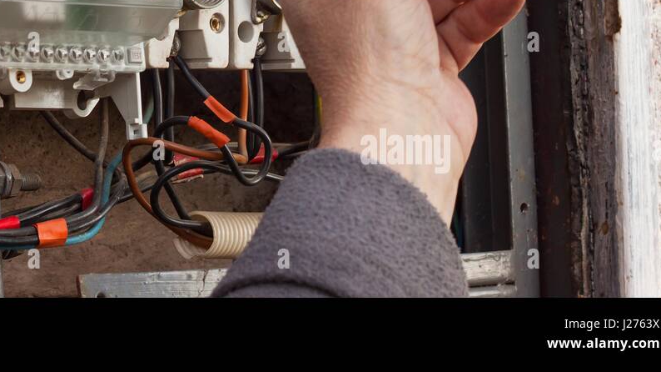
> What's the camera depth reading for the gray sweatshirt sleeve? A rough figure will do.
80 cm
